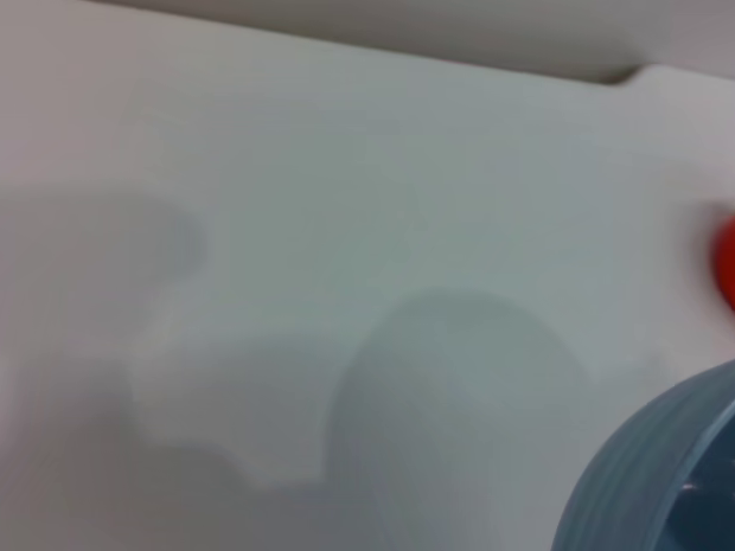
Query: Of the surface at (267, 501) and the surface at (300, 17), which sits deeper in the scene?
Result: The surface at (300, 17).
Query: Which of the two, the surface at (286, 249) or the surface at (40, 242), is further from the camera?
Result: the surface at (286, 249)
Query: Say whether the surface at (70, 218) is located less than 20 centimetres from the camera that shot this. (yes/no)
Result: no
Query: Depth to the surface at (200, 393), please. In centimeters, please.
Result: About 24.0 centimetres.
